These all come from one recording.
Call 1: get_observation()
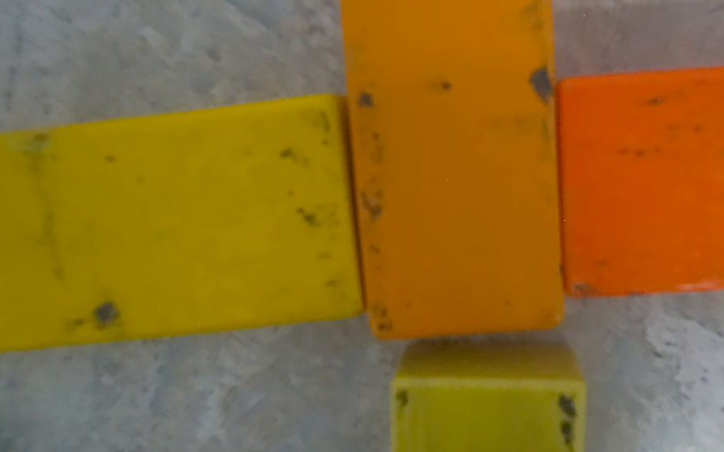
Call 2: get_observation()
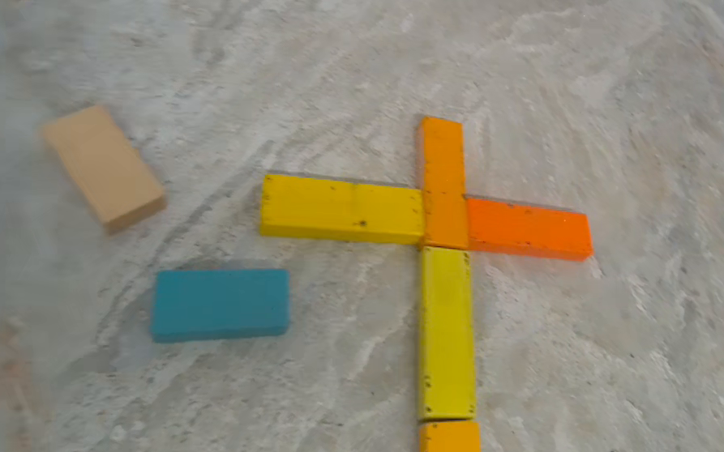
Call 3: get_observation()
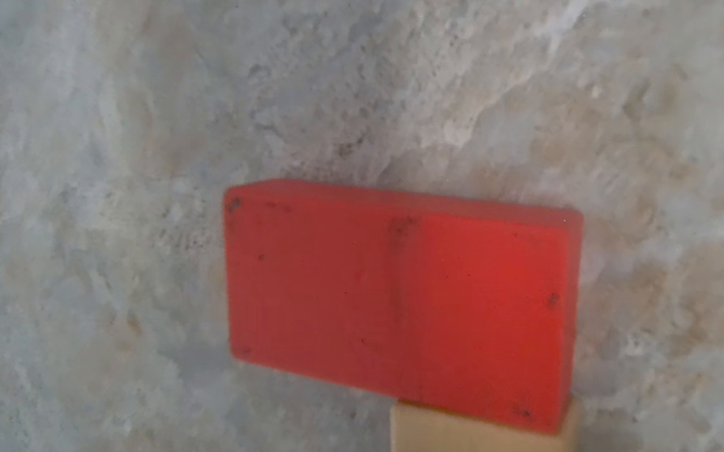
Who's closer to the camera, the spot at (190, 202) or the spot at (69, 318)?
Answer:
The spot at (190, 202).
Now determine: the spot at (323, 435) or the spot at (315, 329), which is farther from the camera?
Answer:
The spot at (323, 435).
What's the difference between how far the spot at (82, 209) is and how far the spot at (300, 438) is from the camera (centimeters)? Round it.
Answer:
2 cm.
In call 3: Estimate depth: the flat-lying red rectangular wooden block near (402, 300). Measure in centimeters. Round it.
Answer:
9 cm.
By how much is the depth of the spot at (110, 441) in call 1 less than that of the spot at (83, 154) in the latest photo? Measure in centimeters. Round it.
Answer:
3 cm.
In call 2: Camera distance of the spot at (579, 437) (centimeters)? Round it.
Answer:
30 cm.
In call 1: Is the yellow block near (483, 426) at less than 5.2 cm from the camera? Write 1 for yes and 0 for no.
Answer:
0
